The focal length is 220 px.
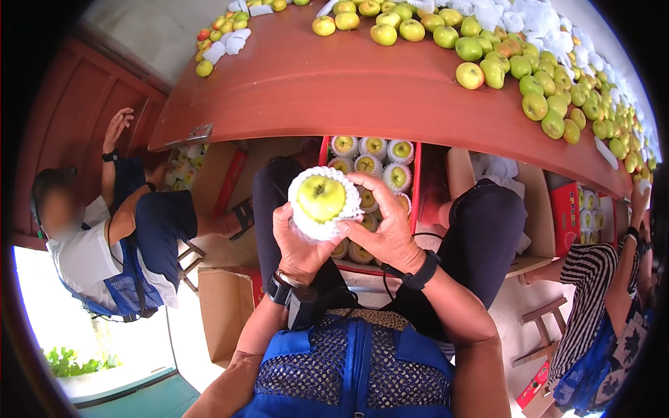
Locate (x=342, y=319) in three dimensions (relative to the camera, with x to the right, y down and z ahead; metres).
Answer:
(0.002, 0.173, 0.329)

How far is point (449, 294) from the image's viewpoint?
252mm

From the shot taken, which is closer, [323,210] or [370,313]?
[323,210]

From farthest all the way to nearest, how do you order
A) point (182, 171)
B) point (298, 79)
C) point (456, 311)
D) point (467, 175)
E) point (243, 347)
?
point (182, 171)
point (467, 175)
point (298, 79)
point (243, 347)
point (456, 311)

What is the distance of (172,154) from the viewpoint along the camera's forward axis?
721 millimetres

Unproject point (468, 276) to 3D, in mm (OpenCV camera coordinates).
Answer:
(202, 96, 288)

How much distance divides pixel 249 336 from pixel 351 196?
273 mm

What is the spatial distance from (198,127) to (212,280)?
521 millimetres

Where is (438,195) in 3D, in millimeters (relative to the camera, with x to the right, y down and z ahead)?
(322, -69, 657)

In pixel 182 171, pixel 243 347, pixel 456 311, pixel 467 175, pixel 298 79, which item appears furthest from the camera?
pixel 182 171

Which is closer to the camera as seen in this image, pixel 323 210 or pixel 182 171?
pixel 323 210

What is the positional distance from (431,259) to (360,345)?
144 mm

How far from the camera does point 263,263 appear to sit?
41.3 centimetres

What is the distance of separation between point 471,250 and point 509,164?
50.2 cm

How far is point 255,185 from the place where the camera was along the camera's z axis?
41.6 cm

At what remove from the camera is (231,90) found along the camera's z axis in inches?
18.72

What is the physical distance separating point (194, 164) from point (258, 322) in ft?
2.404

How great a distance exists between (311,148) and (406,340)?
69.1cm

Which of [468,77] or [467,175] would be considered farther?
[467,175]

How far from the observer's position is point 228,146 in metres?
0.742

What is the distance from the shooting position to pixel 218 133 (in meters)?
0.471

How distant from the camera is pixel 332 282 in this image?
439mm

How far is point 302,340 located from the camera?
0.769 feet
